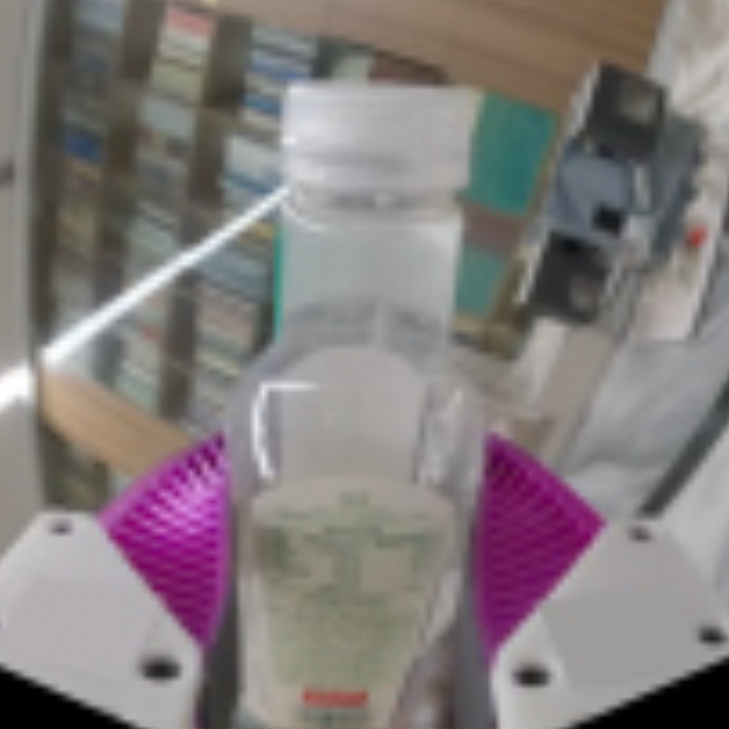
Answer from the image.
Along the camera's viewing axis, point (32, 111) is 270.0 cm out.
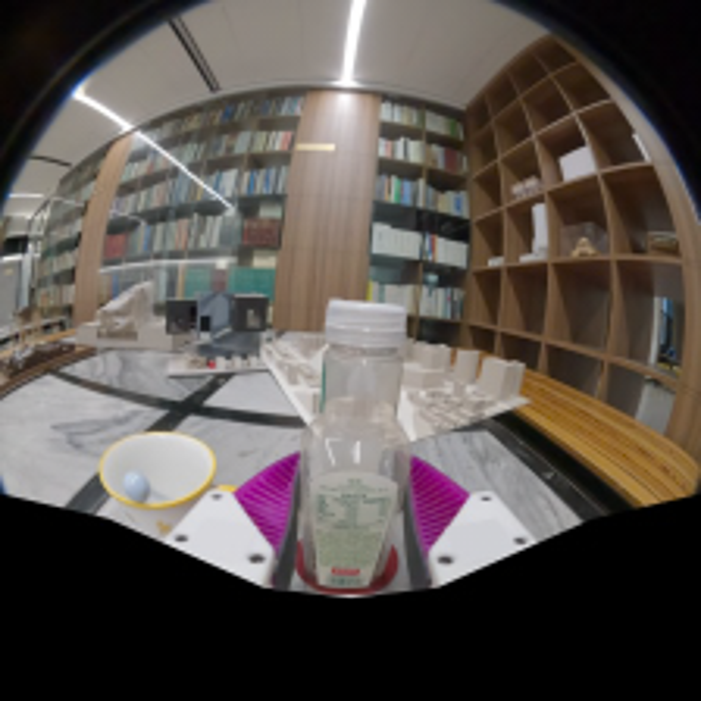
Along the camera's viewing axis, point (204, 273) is 210.5 cm out.
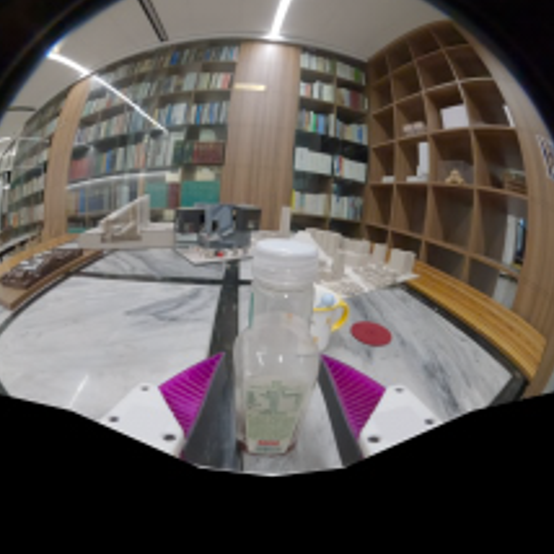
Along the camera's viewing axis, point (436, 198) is 150.1 cm out.
